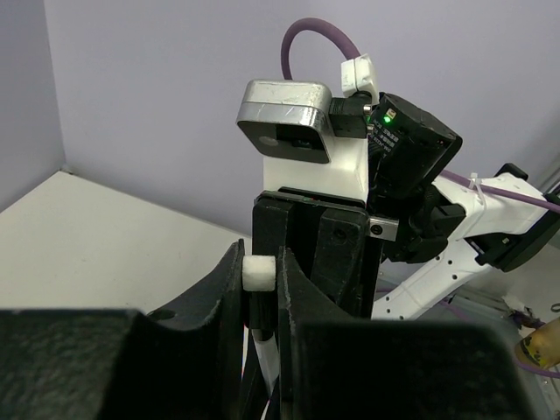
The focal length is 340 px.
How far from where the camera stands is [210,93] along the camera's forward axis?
682mm

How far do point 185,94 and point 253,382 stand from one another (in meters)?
0.64

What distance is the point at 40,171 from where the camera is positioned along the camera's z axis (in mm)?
771

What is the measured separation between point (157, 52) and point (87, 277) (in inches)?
17.64

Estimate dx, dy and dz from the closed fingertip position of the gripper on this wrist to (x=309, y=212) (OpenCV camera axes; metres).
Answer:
(0.022, -0.018, 0.031)

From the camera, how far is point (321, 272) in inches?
6.69

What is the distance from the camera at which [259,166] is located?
763 millimetres

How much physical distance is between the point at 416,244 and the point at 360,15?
450 mm

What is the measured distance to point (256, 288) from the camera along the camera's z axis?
0.12m

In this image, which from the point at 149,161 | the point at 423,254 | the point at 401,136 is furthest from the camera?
the point at 149,161

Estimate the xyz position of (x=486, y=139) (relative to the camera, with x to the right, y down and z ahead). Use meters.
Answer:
(0.396, -0.139, 0.648)

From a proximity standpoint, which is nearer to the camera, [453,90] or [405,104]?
[405,104]

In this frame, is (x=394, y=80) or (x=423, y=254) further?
(x=394, y=80)

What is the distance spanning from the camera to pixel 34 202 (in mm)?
729

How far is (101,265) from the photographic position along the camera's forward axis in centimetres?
66.6

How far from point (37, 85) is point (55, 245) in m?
0.32

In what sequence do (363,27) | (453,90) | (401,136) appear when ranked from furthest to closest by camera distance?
(453,90) > (363,27) > (401,136)

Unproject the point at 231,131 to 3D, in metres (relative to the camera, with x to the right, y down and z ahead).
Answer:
(-0.100, -0.170, 0.724)

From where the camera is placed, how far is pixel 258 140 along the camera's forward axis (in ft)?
0.57

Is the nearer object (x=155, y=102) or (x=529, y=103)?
(x=529, y=103)

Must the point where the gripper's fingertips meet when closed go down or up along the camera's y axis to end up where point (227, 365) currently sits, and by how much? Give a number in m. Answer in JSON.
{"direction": "down", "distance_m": 0.020}

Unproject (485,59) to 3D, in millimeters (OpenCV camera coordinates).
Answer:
(348, -257, 570)

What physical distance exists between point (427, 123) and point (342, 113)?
9.4 centimetres

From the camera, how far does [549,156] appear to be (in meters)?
0.65

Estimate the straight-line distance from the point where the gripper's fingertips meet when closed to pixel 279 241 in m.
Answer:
0.03

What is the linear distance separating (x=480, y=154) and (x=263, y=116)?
65.5 centimetres

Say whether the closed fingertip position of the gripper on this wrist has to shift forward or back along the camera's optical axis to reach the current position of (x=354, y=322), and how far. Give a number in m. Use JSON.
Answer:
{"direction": "back", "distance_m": 0.116}
